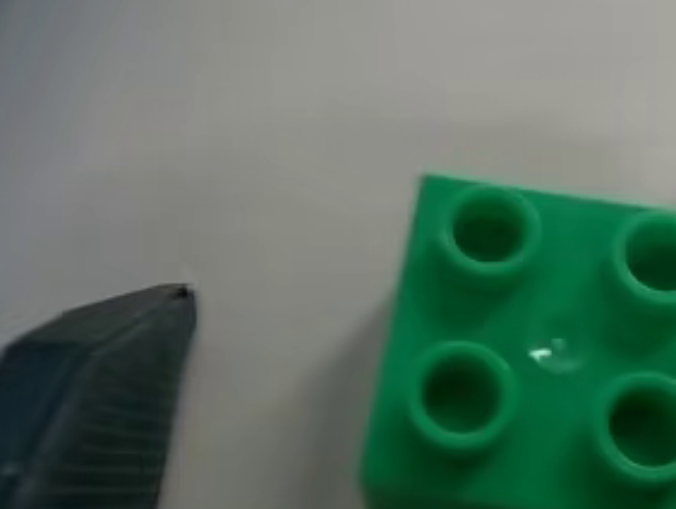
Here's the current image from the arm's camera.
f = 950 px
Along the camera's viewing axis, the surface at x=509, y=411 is 3 inches out.
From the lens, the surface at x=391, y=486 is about 3 inches away.
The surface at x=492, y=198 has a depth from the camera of 4 inches.
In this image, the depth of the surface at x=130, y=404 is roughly 3 inches.
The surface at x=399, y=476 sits 3 inches from the camera.
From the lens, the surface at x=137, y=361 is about 3 inches away.
